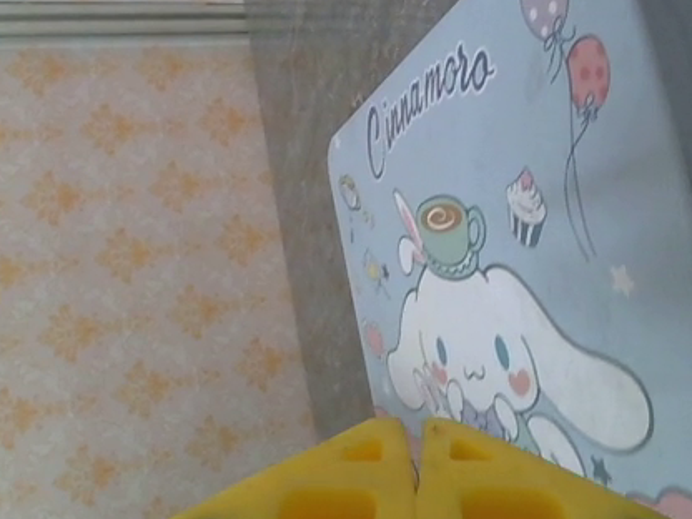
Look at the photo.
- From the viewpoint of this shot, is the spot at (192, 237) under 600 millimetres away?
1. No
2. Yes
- 1
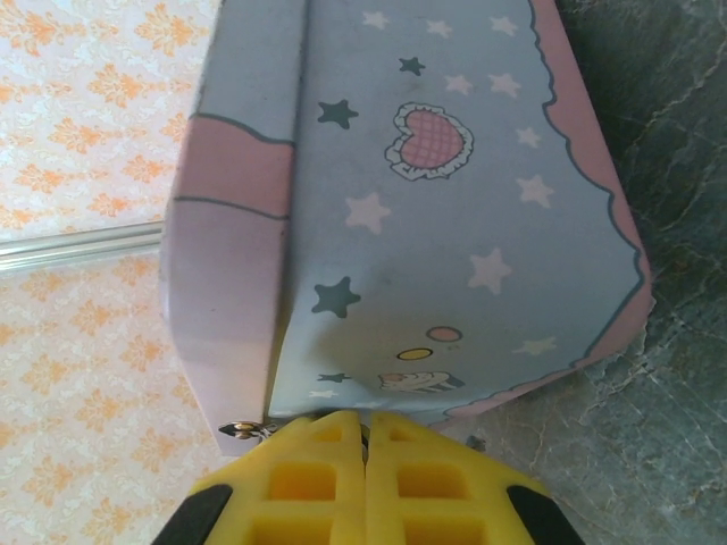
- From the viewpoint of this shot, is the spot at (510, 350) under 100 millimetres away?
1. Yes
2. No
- 1
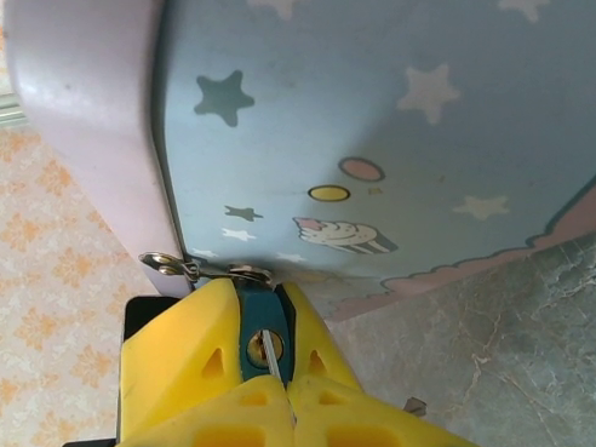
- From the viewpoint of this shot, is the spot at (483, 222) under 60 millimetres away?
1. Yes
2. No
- 2
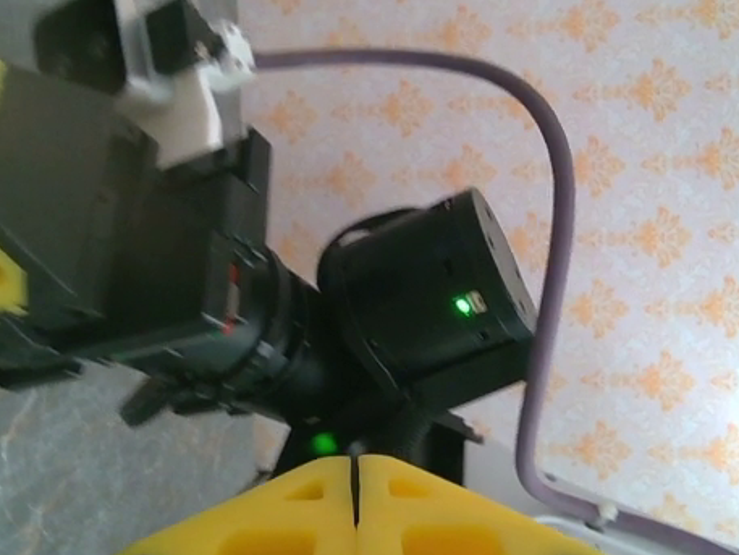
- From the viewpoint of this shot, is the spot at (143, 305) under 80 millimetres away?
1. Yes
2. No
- 2
